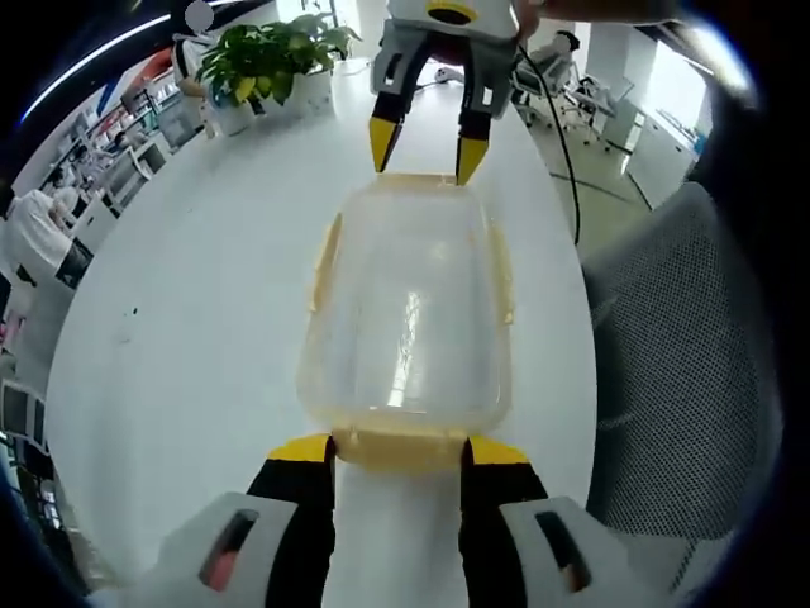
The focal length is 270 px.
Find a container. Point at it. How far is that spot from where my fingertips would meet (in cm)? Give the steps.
Where the fingertips would meet: pixel (396, 416), depth ≈ 12.4 cm
Container: pixel (406, 374), depth ≈ 18.5 cm
Forward = object depth - fingertip depth = 18.5 - 12.4 = 6.1 cm
Right of the fingertips ≈ 0.6 cm
Down from the fingertips ≈ -0.7 cm
Straight-line distance = √(forward² + right² + down²) = √(6.1² + 0.6² + (-0.7)²) = 6.2 cm
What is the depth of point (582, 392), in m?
0.188
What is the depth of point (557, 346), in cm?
21.0
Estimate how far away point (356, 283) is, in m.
0.223
